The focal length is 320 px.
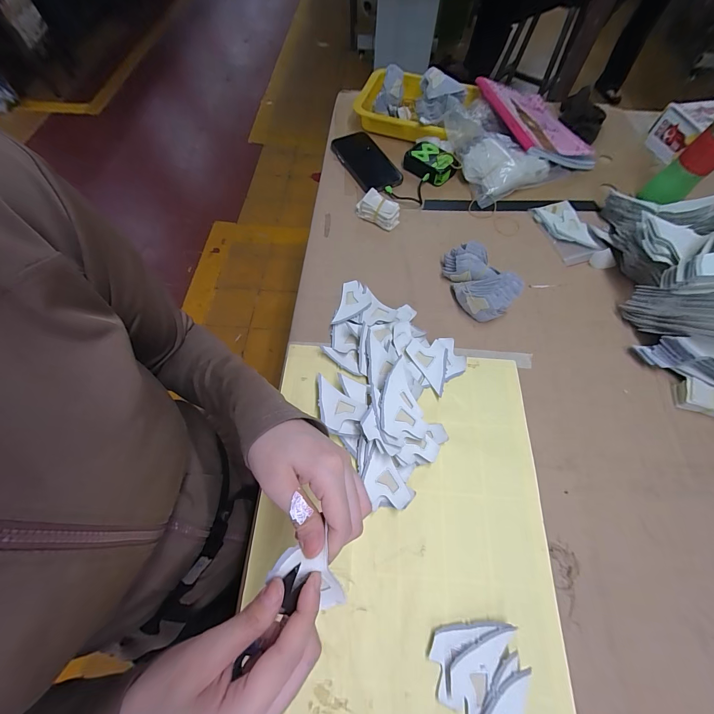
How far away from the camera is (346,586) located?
0.325 m

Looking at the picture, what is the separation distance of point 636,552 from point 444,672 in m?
0.234

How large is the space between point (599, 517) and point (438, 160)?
58.8 centimetres

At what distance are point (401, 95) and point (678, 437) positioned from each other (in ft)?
2.460

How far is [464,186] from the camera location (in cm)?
58.1

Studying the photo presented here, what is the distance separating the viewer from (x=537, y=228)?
0.541 meters

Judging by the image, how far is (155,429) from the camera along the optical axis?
9.30 inches

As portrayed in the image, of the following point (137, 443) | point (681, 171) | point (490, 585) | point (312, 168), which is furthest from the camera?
point (312, 168)

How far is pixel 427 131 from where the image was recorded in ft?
1.979

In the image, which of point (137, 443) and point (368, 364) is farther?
point (368, 364)

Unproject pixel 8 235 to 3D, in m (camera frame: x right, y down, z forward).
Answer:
(-0.185, -0.064, 0.169)

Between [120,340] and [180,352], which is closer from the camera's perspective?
[120,340]

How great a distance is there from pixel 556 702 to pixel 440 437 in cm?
24.4

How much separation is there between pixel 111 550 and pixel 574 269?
648mm

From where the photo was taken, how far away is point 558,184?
1.878 feet

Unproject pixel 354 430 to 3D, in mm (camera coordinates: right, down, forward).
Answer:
(-3, 87, 379)

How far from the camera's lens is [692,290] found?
1.321 ft

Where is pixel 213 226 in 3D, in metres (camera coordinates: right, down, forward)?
(-0.672, -0.611, 1.501)

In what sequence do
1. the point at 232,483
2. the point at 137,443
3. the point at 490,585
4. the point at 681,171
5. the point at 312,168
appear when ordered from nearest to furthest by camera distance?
the point at 137,443
the point at 490,585
the point at 232,483
the point at 681,171
the point at 312,168

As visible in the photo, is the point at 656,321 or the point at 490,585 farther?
the point at 656,321

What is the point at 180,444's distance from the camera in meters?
0.268

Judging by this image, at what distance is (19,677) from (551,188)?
814mm

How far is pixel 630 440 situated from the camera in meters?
0.390
